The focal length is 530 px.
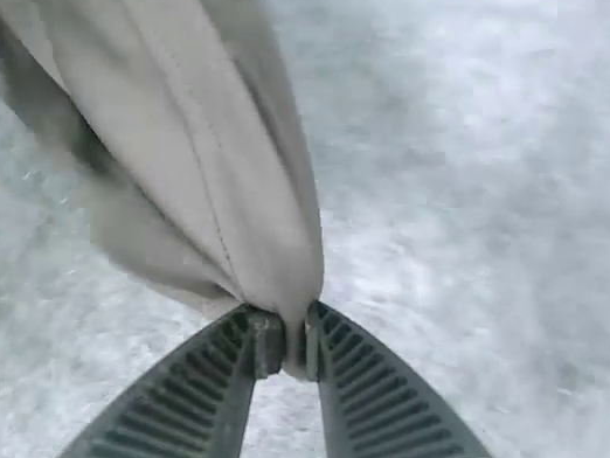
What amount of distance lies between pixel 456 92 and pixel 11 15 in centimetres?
18.1

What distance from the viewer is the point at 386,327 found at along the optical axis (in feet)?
0.855

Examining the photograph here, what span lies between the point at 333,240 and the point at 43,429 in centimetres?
16.7

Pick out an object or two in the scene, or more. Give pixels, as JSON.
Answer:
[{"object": "olive shirt", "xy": [175, 87]}]

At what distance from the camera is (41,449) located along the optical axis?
26.4 cm

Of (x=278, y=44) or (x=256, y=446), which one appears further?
(x=256, y=446)

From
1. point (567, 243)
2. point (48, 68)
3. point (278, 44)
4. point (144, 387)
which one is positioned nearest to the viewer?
point (144, 387)

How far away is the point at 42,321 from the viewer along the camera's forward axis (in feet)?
0.824

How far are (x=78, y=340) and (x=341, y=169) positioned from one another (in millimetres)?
147

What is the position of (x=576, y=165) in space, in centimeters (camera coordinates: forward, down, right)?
(24.9, -3.1, 13.1)

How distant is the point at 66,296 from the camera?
0.249 meters

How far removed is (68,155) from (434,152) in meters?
0.159

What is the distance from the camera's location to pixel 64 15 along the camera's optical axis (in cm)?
18.2

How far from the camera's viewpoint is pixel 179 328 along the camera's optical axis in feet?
0.839

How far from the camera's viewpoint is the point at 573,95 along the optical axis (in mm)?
241

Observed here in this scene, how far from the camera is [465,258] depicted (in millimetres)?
255

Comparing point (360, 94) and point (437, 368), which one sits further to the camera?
point (437, 368)

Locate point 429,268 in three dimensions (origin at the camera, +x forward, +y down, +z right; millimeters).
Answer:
(255, 19, 61)
